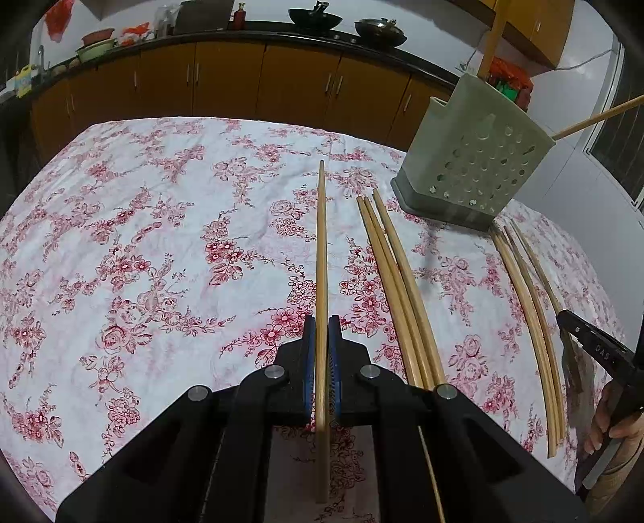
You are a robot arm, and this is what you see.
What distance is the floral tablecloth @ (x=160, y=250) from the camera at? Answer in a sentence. The estimated depth of the floral tablecloth @ (x=160, y=250) from the camera is 13.6 cm.
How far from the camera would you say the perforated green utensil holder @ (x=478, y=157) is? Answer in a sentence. The estimated depth of the perforated green utensil holder @ (x=478, y=157) from the camera is 17.2 cm.
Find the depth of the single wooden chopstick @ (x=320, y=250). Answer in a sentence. Seen from the camera, the single wooden chopstick @ (x=320, y=250) lies at a depth of 16.2 cm.
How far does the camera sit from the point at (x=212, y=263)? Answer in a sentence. The point at (x=212, y=263) has a depth from the camera of 14.0 cm.
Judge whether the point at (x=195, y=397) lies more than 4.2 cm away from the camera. yes
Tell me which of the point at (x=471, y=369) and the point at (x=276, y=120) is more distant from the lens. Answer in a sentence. Of the point at (x=471, y=369) and the point at (x=276, y=120), the one with the larger depth is the point at (x=276, y=120).
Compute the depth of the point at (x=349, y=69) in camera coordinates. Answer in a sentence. The distance between the lens and the point at (x=349, y=69) is 97.4 cm.
